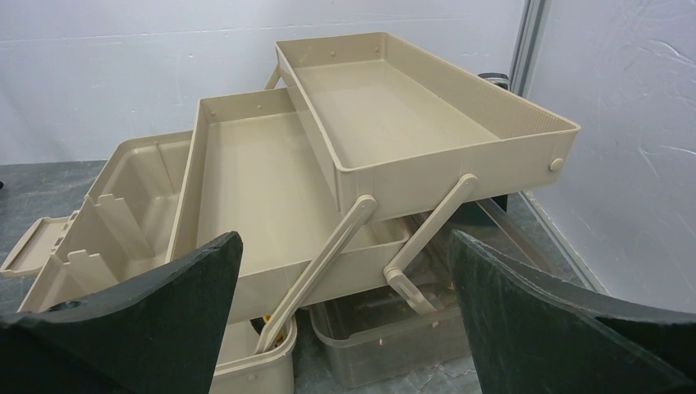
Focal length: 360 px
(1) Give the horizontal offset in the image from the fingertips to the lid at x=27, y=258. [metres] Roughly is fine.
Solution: left by 0.32 m
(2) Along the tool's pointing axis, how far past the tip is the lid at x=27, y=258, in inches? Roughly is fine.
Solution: 4 in
